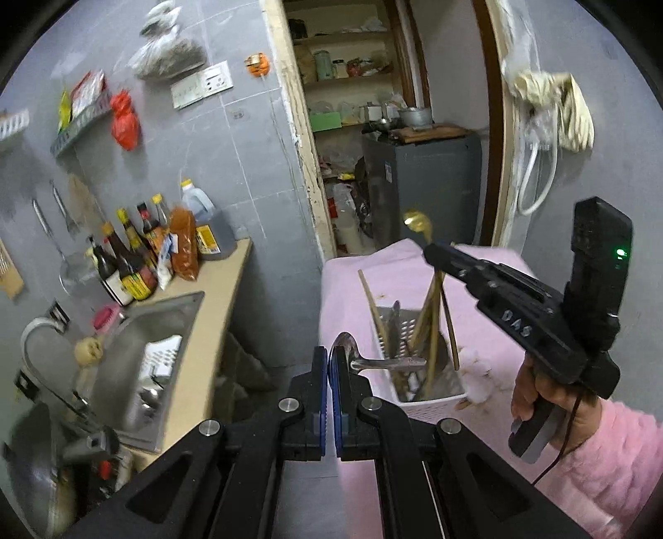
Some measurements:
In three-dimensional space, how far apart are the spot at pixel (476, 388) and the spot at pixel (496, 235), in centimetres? Around 81.2 centimetres.
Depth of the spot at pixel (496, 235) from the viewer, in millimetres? Around 867 millimetres.
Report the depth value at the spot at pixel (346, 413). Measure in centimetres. Around 7.6 centimetres.
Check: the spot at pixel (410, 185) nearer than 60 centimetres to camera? No.
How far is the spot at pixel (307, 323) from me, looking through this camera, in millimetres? Around 1056 millimetres.
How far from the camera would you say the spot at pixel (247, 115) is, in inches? Around 20.8 inches.
